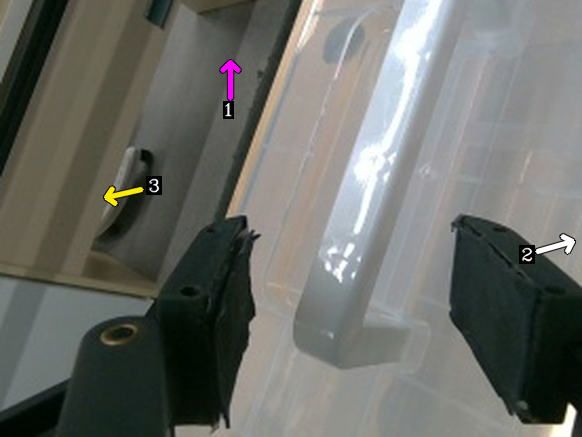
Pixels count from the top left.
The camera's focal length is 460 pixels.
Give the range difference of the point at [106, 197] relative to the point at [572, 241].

approximately 1.11 meters

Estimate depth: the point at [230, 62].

approximately 1.70 meters

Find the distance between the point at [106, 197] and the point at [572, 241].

approximately 1.31 meters

